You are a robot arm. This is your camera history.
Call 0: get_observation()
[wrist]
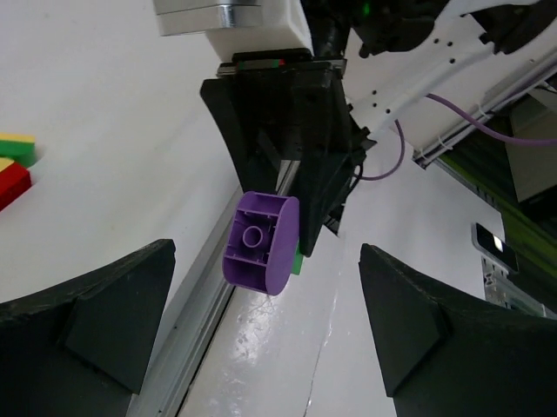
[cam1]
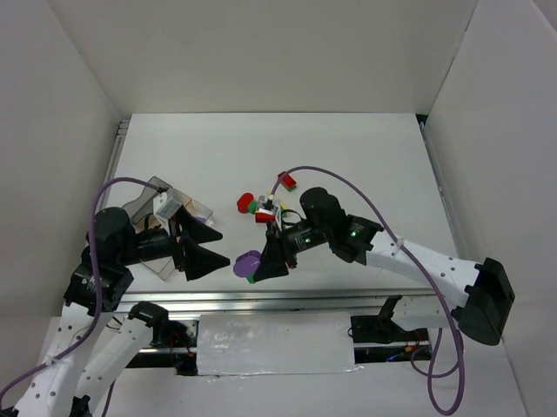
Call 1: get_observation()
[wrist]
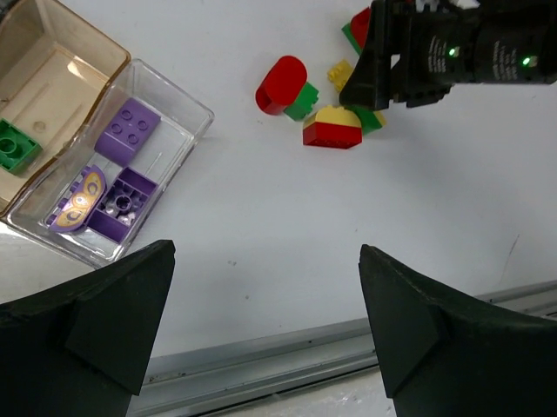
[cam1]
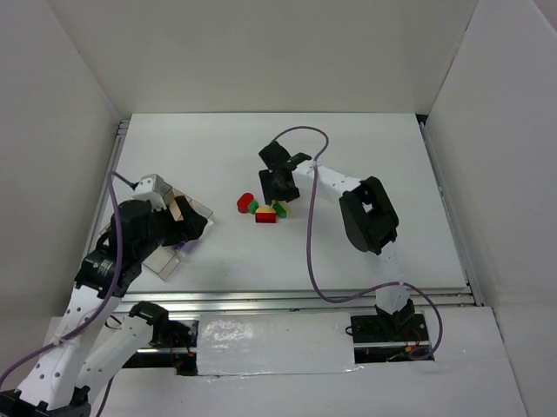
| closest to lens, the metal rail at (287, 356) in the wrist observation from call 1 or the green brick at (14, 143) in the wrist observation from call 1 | the green brick |
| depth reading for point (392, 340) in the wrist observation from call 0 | 10.6 cm |
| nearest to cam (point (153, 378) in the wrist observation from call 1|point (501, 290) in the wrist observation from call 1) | point (153, 378) in the wrist observation from call 1 |
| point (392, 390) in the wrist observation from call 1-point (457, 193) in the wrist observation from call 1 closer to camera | point (392, 390) in the wrist observation from call 1 |
